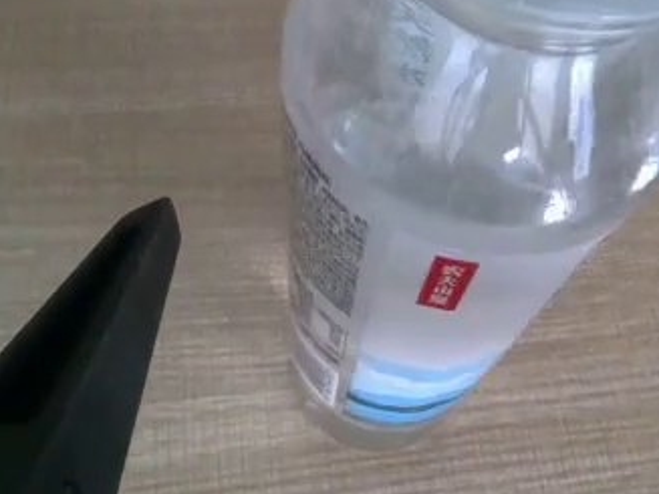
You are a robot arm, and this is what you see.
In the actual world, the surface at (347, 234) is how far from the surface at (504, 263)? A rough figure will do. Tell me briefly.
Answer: distance from the surface at (347, 234) to the surface at (504, 263) is roughly 2 cm
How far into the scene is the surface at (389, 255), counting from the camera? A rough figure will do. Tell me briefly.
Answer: The range from the camera to the surface at (389, 255) is 9 cm.
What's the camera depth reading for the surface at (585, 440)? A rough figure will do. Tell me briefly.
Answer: The camera is separated from the surface at (585, 440) by 20 cm.
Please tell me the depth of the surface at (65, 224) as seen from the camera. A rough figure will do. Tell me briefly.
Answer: The distance between the lens and the surface at (65, 224) is 23 cm.
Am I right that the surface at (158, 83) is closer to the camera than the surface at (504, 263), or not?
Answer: no
